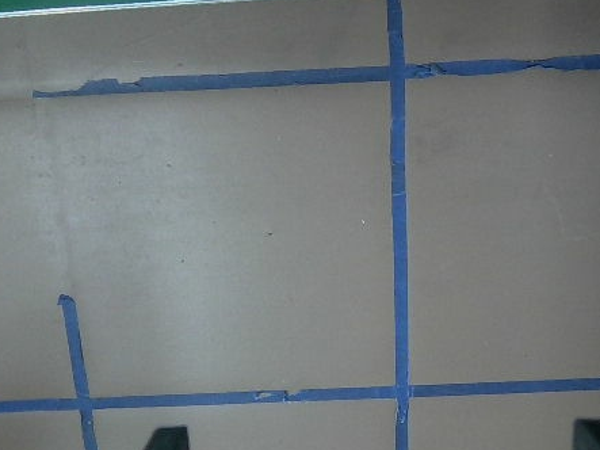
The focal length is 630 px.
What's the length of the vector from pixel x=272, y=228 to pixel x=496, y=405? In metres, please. 0.220 metres
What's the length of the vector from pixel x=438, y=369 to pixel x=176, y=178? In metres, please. 0.240 metres
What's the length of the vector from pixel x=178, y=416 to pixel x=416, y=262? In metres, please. 0.220 metres
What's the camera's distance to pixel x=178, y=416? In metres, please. 0.498 metres
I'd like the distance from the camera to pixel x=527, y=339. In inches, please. 18.4 inches
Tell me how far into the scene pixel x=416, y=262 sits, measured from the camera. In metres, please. 0.455 metres
